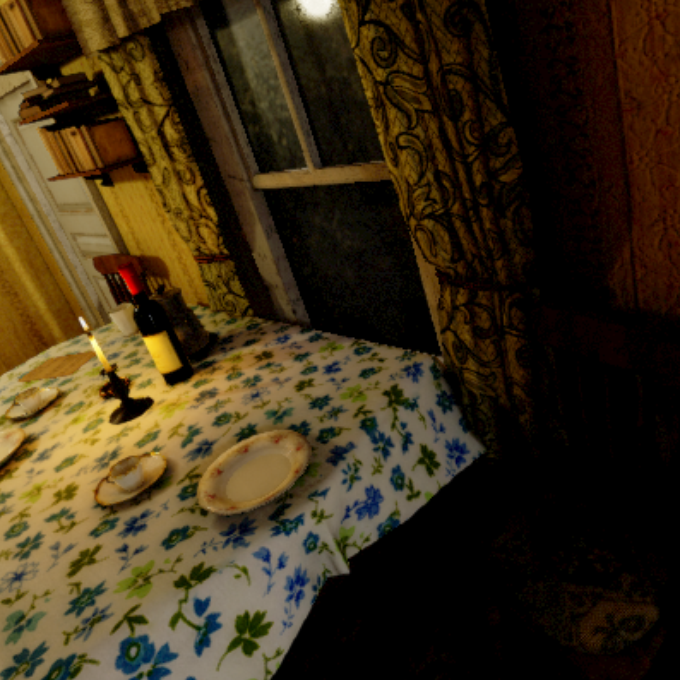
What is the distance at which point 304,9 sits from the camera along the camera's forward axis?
1669 millimetres

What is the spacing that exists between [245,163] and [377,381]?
113 centimetres

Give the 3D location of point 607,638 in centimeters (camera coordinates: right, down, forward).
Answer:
(55, 61, 111)

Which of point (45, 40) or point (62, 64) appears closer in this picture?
point (45, 40)

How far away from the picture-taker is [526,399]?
152 cm

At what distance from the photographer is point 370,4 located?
3.98ft

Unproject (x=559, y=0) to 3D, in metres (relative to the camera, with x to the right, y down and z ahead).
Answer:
(0.47, -0.73, 1.06)

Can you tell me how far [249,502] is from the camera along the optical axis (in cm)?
141

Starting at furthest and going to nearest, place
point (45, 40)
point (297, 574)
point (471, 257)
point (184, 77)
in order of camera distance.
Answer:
point (45, 40) → point (184, 77) → point (471, 257) → point (297, 574)

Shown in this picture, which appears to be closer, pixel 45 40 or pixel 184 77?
pixel 184 77

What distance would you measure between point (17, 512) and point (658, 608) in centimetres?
169

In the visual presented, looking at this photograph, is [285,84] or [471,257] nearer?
[471,257]

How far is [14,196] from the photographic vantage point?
492cm

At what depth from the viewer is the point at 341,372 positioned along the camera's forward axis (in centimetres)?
186

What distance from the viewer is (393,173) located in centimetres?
148

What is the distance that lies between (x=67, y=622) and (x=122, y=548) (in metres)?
0.18

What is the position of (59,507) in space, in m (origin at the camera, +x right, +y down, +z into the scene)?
(-0.76, 0.45, 1.70)

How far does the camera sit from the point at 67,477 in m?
1.84

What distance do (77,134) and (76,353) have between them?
3.38ft

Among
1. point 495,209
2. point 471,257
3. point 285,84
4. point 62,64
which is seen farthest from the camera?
point 62,64

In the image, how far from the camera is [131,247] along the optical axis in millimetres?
3621

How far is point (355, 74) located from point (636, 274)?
104 cm

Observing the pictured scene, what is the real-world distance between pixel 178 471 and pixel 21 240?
438cm
